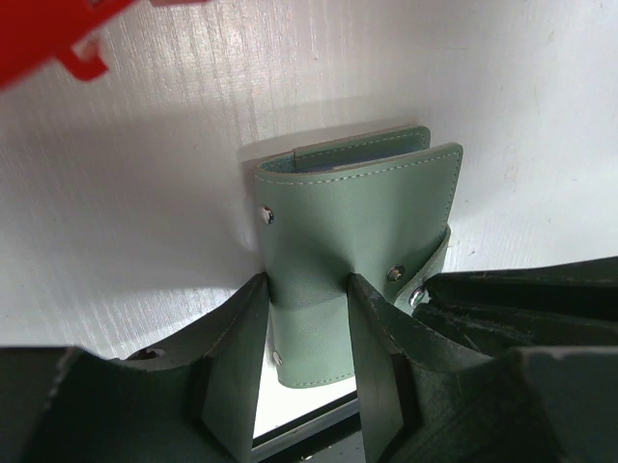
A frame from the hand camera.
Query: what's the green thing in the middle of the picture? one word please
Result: wallet
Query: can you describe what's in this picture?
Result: a green leather-looking wallet with stitched edges and metal studs sits on a pale surface, with dark gripper fingers around it. part of something bright red pokes in at the top left, and there's a dark-edged object at the bottom.
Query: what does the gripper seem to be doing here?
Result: it looks like it's grasping or handling a small folded item on the table.
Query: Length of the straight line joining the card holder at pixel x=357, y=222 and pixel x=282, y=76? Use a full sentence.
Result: Measured in 3D, the distance from the card holder at pixel x=357, y=222 to pixel x=282, y=76 is 5.3 centimetres.
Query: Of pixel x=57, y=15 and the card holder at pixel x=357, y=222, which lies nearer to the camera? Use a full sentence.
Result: Checking pixel x=57, y=15 against the card holder at pixel x=357, y=222, the one with less depth is pixel x=57, y=15.
